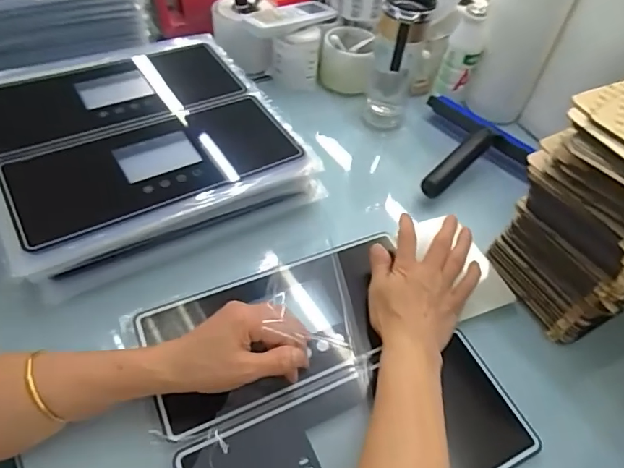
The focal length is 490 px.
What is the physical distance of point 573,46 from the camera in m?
0.642

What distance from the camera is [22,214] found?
0.460 m

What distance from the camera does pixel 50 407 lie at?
0.381m

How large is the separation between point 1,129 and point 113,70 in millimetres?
151

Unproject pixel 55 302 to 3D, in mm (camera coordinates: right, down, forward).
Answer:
(-241, 64, 470)

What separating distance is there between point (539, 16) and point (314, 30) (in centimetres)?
31.3

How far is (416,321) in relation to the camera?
17.77 inches

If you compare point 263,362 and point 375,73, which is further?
point 375,73

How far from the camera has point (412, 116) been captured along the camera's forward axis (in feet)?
2.481

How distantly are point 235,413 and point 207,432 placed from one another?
27 millimetres

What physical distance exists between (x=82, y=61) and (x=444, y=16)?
0.519 m

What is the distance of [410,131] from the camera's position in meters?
0.774

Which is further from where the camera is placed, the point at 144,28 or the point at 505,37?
the point at 144,28

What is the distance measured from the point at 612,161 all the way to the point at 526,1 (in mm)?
356

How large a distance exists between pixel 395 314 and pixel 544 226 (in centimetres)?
17.8

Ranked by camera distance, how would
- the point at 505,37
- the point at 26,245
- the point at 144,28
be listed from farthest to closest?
the point at 144,28 > the point at 505,37 > the point at 26,245

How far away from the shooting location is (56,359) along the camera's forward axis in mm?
396

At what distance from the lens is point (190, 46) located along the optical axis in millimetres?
691

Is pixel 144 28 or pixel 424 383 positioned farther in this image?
pixel 144 28

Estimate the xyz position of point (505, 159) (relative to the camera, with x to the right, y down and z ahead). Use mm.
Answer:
(272, -105, 675)

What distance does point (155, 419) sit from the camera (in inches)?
17.49

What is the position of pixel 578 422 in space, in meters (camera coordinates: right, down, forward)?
(0.246, 0.174, 0.451)

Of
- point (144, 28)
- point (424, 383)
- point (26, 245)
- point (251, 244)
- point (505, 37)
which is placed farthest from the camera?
point (144, 28)
